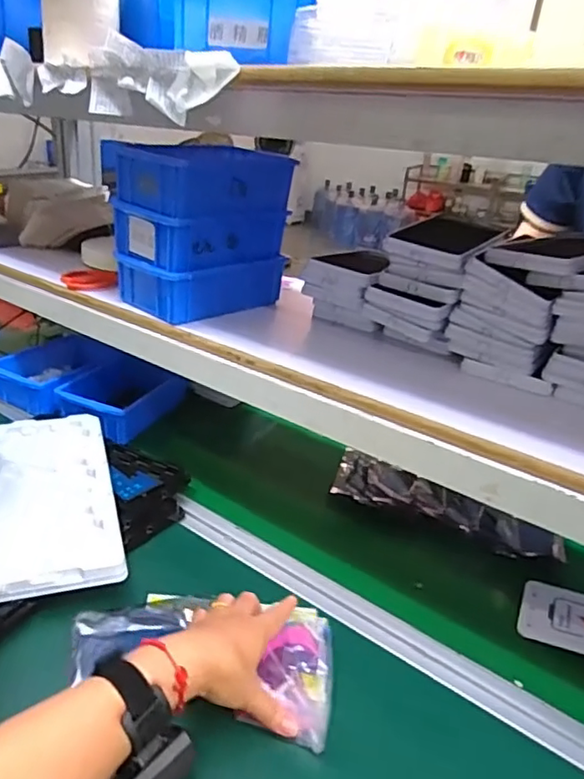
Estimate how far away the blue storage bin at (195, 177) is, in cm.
69.0
